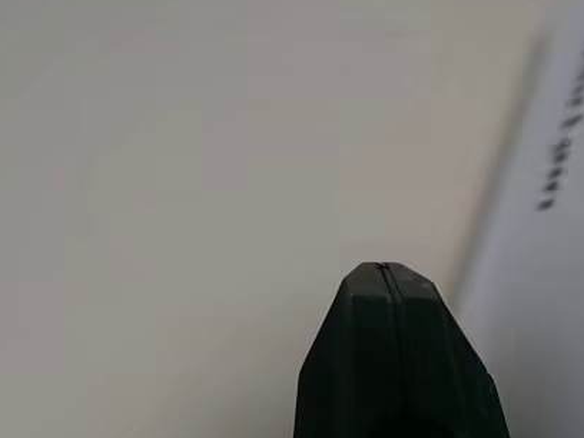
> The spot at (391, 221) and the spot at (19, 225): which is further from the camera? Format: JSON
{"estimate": "spot at (19, 225)"}
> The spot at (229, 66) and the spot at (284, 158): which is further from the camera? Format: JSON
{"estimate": "spot at (229, 66)"}
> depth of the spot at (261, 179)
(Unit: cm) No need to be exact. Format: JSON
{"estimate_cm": 22}
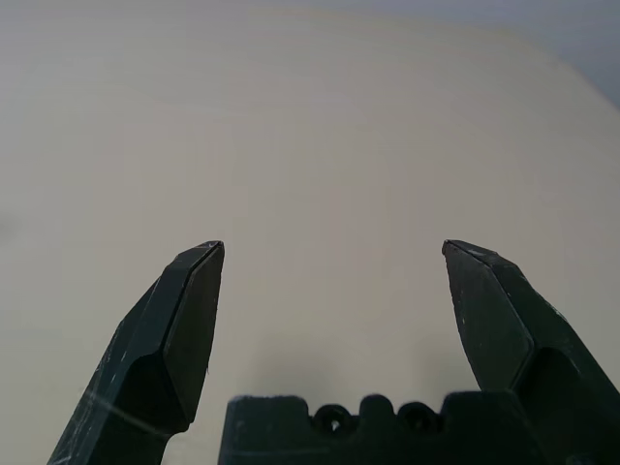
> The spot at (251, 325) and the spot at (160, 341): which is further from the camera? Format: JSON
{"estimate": "spot at (251, 325)"}
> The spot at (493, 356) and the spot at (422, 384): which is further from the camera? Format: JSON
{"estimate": "spot at (422, 384)"}
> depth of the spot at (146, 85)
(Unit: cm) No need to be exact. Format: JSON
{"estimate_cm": 43}
